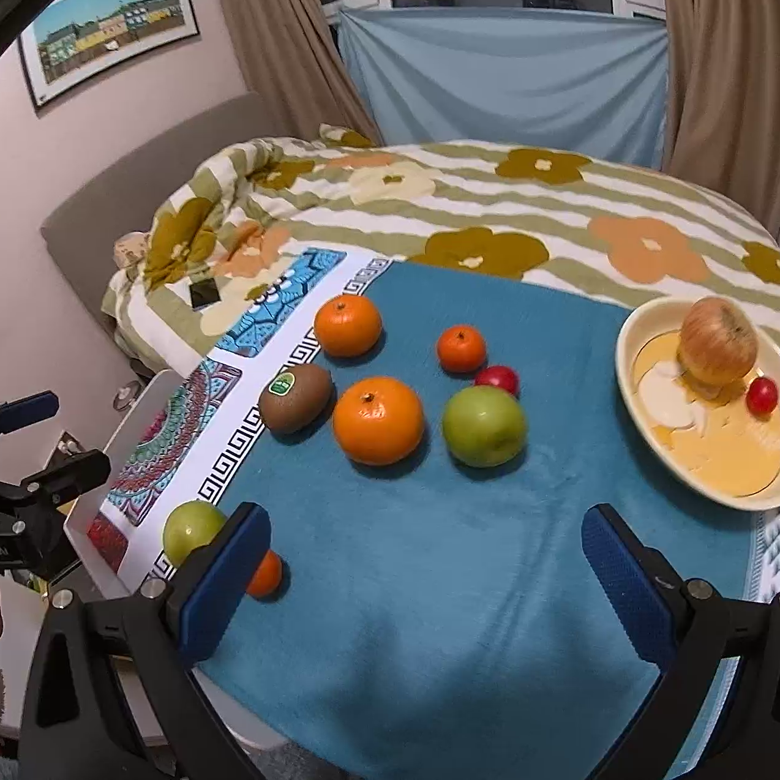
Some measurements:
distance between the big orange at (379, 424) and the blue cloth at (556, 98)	150.7 centimeters
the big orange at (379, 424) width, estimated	5.8 centimeters
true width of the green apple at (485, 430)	5.1 centimeters
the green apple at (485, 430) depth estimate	21.4 centimeters
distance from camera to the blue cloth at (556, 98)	101.1 centimeters
